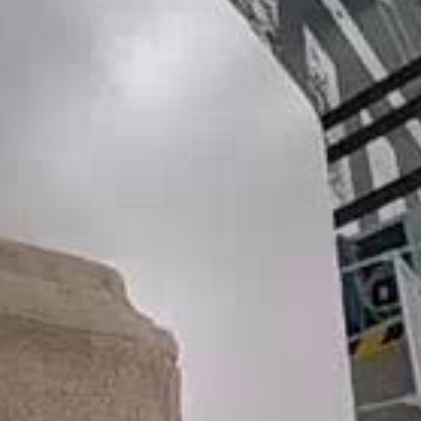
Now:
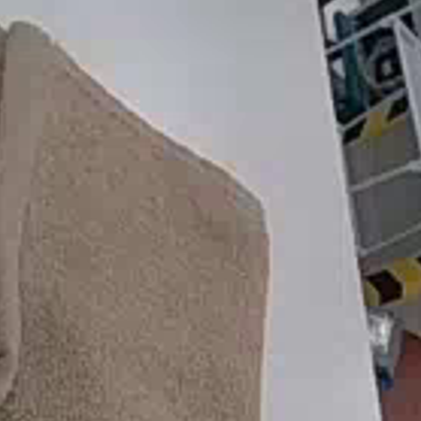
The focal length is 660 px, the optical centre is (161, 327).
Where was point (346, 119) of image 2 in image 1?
[350, 333]
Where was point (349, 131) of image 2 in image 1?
[350, 345]
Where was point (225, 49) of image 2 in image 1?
[253, 370]
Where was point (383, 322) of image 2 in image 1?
out of view
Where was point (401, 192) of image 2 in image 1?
out of view
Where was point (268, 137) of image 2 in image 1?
out of view
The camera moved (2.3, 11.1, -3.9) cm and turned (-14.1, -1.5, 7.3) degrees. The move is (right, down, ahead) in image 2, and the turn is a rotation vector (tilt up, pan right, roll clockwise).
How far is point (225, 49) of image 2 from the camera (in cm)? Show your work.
Same point in image 1: (253, 370)
Lens distortion: small
With the camera's turn undone = (253, 370) rotated by (14.1, 1.5, -7.3) degrees = (267, 193)
Parallax in y = 193 - 49 = 144 px
Pixels from centre = 193 - 327 = -134 px
Depth = (focal length * move down - pixels from centre * move ahead) / parallax = (660 * 11.1 - (-134) * (-3.9)) / 144 = (7326 - 522.6) / 144 = 6803.4 / 144 = 47.2 cm
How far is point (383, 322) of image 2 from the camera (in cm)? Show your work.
Same point in image 1: out of view, so can't triangulate
Depth ≈ 208.5 cm
